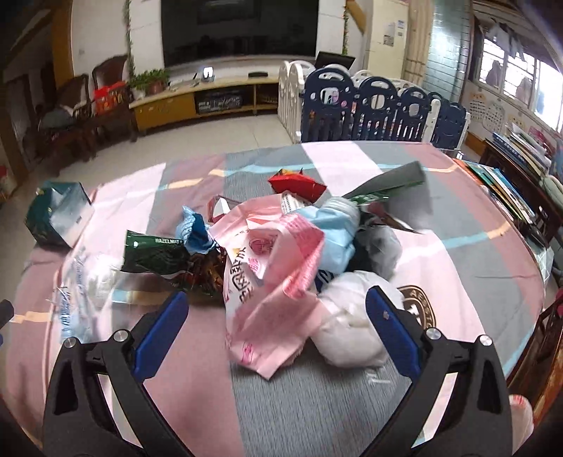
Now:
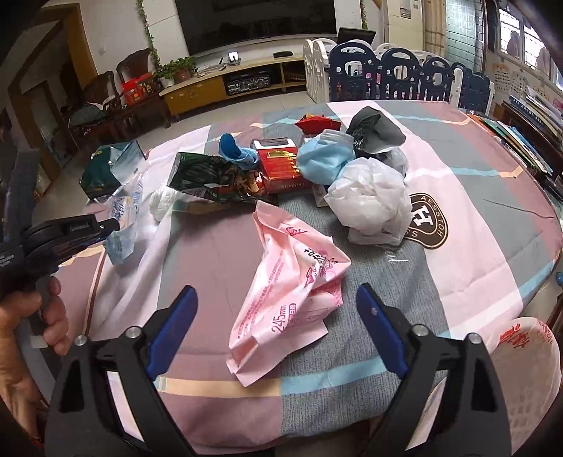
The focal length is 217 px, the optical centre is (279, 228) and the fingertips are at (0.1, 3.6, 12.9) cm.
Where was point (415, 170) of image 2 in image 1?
[405, 251]
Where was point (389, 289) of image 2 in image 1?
[366, 417]
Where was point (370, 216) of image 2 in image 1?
[357, 351]
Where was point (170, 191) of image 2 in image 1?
[109, 275]
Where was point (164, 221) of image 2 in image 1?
[104, 312]
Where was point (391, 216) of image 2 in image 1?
[381, 348]
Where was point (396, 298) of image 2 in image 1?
[374, 425]
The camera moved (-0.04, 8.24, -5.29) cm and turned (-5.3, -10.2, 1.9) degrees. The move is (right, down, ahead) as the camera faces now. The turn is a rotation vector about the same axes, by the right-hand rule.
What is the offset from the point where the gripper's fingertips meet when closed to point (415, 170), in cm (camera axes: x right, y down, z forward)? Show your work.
Same point in image 1: (405, 251)
Lens distortion: too large to triangulate
Estimated depth ~ 26.0 cm
Right of the camera ~ 19.6 cm
Down from the camera ~ -8.3 cm
From the fingertips = (right, down, depth) - fingertips = (19.6, -8.3, 26.0) - (0.1, 3.6, 12.9) = (19.5, -11.9, 13.1) cm
Between the fingers? no
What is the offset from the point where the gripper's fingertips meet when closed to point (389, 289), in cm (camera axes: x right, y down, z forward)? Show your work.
Same point in image 1: (366, 417)
Lens distortion: too large to triangulate
Estimated depth ~ 16.7 cm
Right of the camera ~ 9.7 cm
Down from the camera ~ 5.4 cm
From the fingertips = (right, down, depth) - fingertips = (9.7, 5.4, 16.7) - (0.1, 3.6, 12.9) = (9.6, 1.8, 3.8) cm
Between the fingers? no
